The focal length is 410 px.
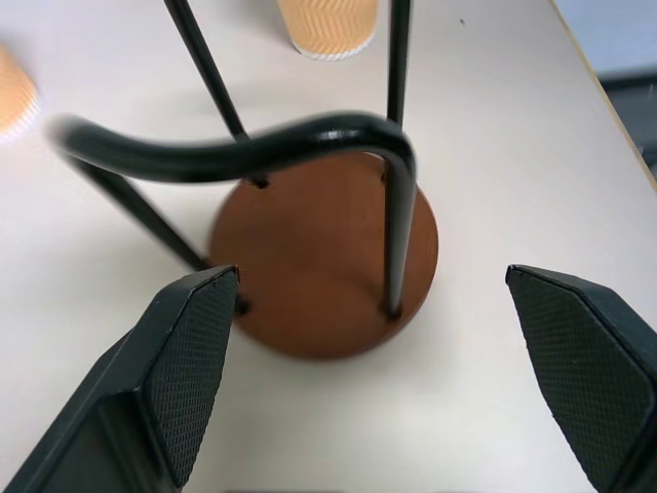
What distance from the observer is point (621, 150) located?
0.707 ft

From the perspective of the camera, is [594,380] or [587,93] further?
[587,93]

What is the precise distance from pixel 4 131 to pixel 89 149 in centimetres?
25.7

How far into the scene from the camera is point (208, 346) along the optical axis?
82 millimetres

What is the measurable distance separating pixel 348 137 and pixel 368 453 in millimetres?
139

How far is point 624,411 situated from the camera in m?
0.06

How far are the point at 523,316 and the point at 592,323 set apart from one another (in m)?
0.03

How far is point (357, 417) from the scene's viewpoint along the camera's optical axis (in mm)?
165

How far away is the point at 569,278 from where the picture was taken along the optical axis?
0.09 m

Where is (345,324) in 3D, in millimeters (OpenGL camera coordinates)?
(7, -32, -172)

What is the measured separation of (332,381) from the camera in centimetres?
17.1

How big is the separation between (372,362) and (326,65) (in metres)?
0.18

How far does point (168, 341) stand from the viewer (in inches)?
2.58

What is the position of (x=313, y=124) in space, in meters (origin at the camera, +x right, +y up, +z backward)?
(-0.002, 0.019, -0.063)

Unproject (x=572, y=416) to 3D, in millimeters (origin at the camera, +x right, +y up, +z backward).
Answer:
(46, -32, -76)

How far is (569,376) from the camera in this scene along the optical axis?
0.252 feet

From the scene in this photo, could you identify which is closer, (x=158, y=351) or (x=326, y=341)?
(x=158, y=351)

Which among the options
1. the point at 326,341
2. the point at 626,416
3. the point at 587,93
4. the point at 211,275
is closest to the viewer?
the point at 626,416

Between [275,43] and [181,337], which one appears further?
[275,43]

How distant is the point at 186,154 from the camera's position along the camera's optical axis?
0.203ft

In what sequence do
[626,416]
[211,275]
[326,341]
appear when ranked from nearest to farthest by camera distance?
[626,416] → [211,275] → [326,341]

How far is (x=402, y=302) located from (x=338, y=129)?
0.401ft

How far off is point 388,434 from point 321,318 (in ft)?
0.18
